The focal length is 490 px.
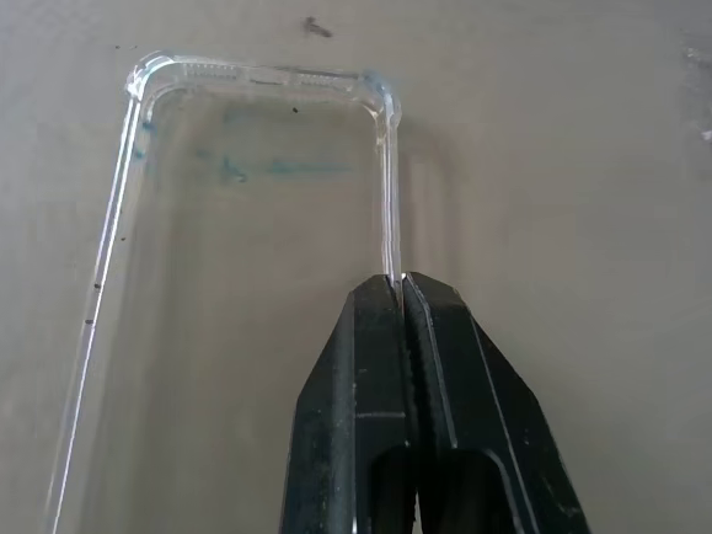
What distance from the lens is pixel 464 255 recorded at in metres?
0.109

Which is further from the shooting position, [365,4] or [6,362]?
[365,4]

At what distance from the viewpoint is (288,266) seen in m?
0.102

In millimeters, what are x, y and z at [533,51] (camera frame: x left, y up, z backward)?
(-50, 61, -134)

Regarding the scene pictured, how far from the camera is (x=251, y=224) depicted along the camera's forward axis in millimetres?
105

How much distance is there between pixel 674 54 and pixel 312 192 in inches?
4.72

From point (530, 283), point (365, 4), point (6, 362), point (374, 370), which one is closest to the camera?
point (374, 370)

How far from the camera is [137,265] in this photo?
0.098 m

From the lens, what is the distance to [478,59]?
13.0 cm

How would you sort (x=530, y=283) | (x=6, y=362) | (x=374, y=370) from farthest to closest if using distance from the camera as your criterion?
(x=530, y=283), (x=6, y=362), (x=374, y=370)

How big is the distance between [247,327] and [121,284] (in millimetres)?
27

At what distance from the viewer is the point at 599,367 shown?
0.104 m

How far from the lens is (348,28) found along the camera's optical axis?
0.126m

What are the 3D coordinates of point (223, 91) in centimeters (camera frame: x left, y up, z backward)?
(3.2, 4.2, -11.6)

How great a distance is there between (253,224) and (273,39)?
5.1cm

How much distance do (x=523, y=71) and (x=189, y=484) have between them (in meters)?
0.127

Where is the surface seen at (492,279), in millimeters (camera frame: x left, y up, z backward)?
(-30, -3, -108)

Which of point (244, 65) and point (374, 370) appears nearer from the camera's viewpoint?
point (374, 370)

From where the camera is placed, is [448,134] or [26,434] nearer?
[26,434]

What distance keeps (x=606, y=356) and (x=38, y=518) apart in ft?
0.372

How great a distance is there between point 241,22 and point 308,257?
0.066m

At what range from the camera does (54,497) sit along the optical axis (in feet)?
0.269

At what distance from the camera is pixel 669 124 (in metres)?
0.133
